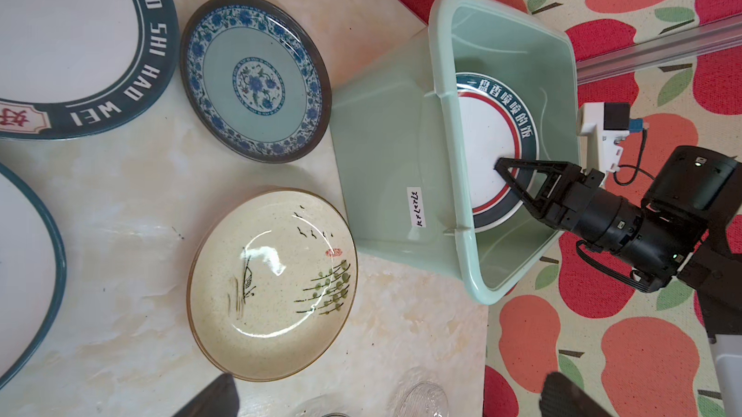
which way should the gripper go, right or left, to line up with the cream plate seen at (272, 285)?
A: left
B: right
A
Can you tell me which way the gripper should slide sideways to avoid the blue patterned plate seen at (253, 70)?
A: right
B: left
A
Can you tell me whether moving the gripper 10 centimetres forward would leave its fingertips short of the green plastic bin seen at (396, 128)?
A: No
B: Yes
B
